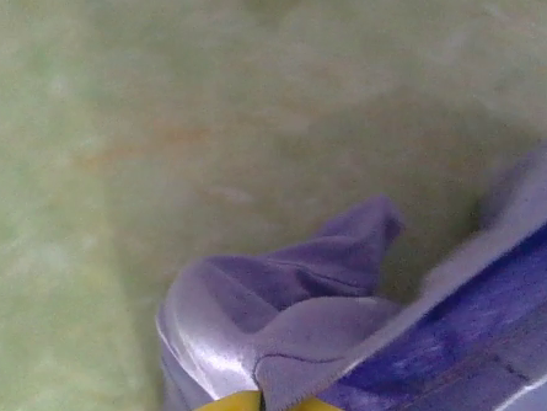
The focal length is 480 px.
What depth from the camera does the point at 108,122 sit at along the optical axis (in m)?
0.258

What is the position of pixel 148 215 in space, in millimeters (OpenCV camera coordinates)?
(-70, 6, 266)

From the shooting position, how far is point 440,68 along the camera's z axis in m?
0.353

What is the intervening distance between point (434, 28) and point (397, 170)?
0.105 meters

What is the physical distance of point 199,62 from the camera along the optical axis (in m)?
0.279

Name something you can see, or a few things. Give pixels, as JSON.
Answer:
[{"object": "lavender t-shirt", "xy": [360, 336]}]

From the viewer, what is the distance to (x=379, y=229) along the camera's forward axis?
323 millimetres

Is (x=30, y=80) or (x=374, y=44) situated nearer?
(x=30, y=80)

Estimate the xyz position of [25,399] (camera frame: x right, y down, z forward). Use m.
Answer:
(-0.129, 0.100, 0.240)

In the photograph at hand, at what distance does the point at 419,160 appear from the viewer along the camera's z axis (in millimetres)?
346

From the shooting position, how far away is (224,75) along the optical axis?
285 mm

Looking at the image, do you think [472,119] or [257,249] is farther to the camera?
[472,119]

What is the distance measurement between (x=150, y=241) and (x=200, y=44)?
11.5cm

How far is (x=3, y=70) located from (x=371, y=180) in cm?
22.5

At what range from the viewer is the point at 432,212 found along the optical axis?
0.351 metres

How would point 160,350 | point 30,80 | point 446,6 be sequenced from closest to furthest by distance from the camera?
point 30,80 → point 160,350 → point 446,6

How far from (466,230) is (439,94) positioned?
0.103 m

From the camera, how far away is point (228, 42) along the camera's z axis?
28.7 centimetres
